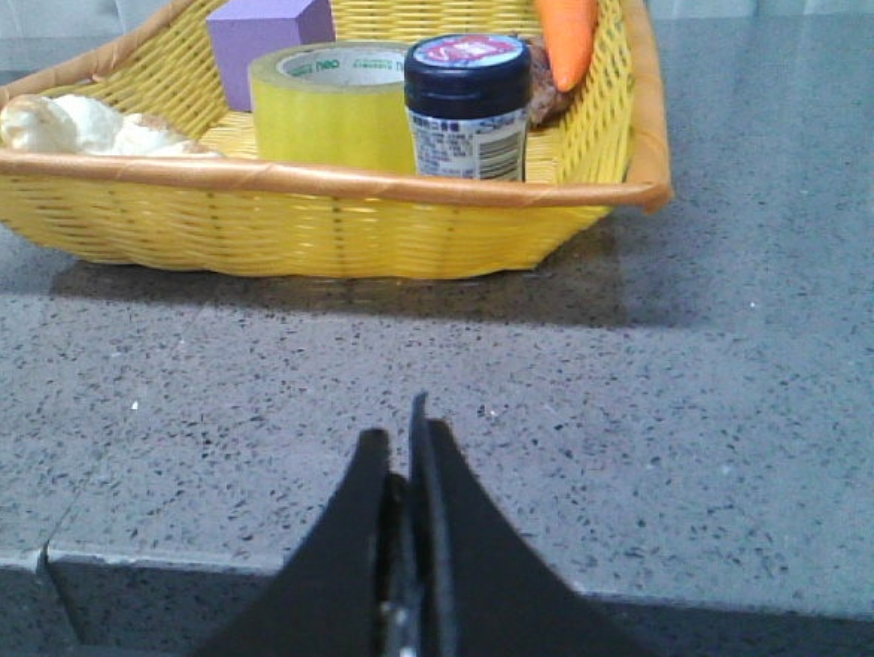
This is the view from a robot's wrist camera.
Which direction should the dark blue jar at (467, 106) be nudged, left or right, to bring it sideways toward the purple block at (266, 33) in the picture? left
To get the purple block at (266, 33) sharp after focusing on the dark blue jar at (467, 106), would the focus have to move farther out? yes
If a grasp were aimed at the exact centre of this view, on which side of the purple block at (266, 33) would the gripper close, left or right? right
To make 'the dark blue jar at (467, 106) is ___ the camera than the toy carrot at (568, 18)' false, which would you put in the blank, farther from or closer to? farther from
